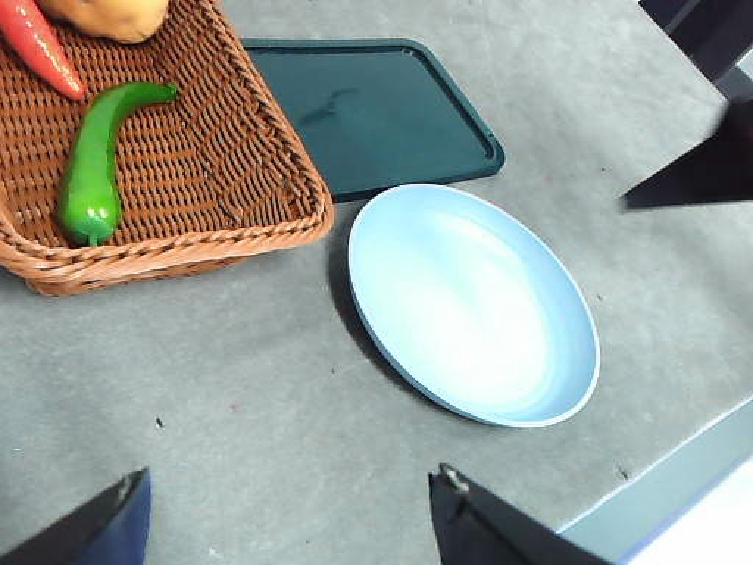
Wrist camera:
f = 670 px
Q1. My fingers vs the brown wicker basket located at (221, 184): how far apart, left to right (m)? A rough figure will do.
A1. 0.05 metres to the left or so.

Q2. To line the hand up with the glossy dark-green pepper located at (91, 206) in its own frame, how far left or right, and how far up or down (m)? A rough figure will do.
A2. You'd move 0.10 metres to the left and 0.02 metres up.

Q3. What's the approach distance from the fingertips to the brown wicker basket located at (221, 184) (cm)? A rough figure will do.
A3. Estimated 33 centimetres.

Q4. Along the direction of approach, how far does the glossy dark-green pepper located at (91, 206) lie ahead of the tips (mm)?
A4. 233 millimetres.

